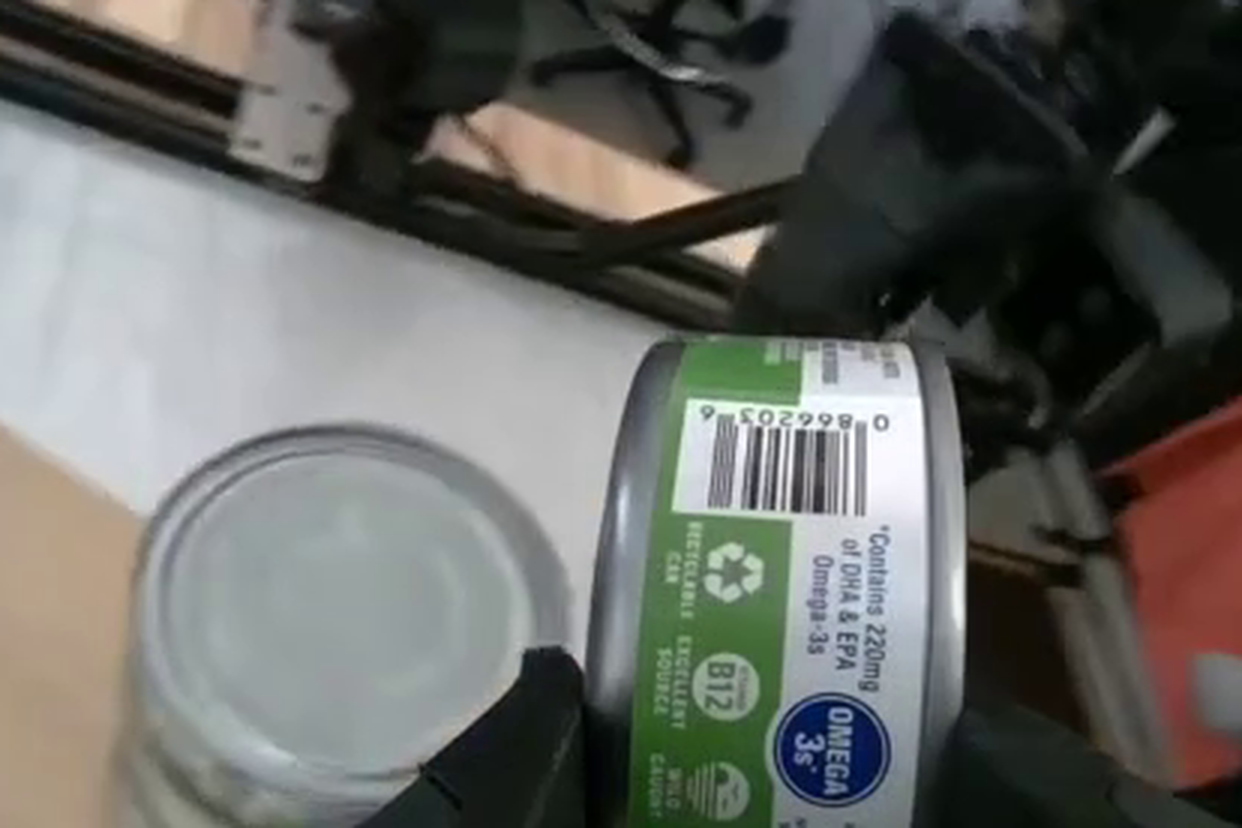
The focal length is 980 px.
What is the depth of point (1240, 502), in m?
2.008
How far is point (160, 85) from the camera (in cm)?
59.0
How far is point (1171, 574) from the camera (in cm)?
209.1
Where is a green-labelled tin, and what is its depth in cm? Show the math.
Pixel: (799, 673)
Edge pixels: (586, 656), (959, 697)
Apparent span = √((959 - 586)² + (697 - 656)²) = 375 px
Physical span ≈ 3.4 cm
Distance = focal length × physical span / apparent span = 980 × 3.4 / 375 = 8.9 cm
